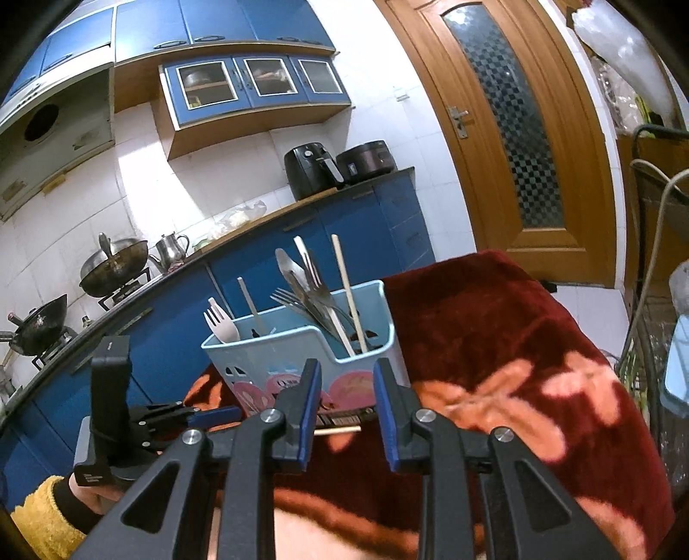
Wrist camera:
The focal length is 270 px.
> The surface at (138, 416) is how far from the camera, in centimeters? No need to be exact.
about 18 centimeters
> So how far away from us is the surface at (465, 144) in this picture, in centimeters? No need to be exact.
about 110 centimeters
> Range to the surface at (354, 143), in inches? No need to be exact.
about 60 inches
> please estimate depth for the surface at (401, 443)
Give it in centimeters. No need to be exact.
about 7 centimeters
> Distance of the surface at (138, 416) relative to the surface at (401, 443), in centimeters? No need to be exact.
about 25 centimeters
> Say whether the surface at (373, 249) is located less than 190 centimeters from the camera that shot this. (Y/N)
Y
